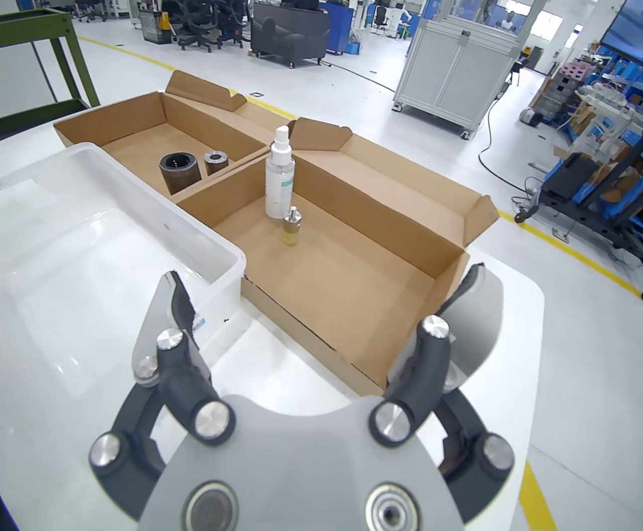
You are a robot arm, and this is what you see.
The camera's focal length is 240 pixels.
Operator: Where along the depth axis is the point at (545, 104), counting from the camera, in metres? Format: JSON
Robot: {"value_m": 3.182}
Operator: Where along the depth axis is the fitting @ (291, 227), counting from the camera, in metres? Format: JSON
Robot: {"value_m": 0.338}
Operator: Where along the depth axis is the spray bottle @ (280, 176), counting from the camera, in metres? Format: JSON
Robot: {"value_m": 0.323}
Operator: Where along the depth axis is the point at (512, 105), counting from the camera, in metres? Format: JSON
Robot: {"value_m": 3.537}
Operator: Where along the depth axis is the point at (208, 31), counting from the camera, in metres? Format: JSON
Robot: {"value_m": 3.303}
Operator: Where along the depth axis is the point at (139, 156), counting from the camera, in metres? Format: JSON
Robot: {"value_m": 0.446}
